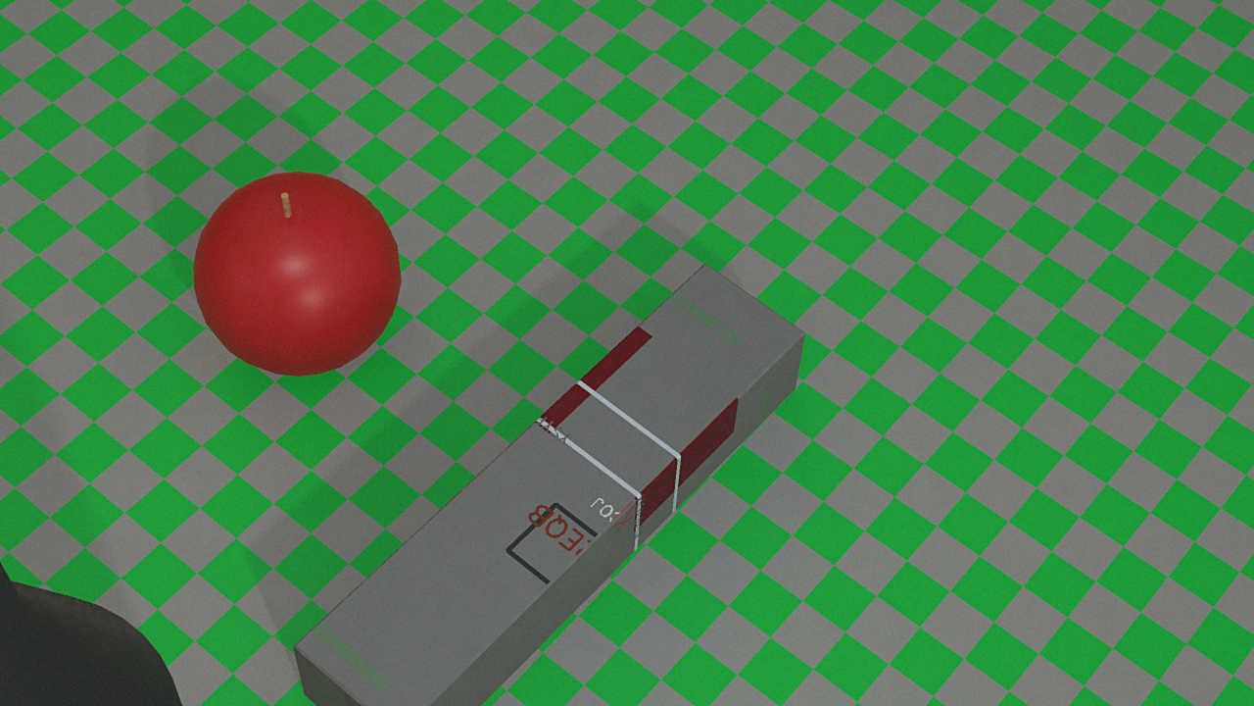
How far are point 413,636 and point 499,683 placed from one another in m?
0.042

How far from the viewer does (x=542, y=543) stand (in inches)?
25.06

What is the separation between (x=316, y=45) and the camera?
806 millimetres

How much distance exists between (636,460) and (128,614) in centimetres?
17.6

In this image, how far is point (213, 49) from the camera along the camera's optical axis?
0.803m

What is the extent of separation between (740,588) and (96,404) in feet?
0.777

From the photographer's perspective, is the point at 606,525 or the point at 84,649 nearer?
the point at 84,649

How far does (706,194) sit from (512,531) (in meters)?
0.188

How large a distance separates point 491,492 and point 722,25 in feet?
0.864

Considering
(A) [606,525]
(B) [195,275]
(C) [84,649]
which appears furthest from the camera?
(B) [195,275]

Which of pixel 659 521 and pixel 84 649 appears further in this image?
pixel 659 521

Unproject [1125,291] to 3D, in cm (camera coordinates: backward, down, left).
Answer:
(-74.8, -2.3, -18.8)

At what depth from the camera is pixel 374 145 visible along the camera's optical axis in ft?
2.548

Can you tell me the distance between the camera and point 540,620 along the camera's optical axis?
0.640m

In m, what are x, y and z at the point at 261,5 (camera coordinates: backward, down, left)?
(-0.818, -0.143, 0.151)

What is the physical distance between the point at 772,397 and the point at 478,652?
151 millimetres

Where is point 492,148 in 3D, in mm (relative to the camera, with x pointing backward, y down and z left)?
(-778, -80, 53)

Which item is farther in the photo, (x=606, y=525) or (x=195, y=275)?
(x=195, y=275)

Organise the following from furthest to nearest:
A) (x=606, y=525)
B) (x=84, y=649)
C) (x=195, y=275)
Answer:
(x=195, y=275) → (x=606, y=525) → (x=84, y=649)

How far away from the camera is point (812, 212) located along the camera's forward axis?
0.765 metres

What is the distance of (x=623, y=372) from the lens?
0.675 m

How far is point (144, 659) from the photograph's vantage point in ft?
1.430

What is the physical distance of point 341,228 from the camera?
673 millimetres
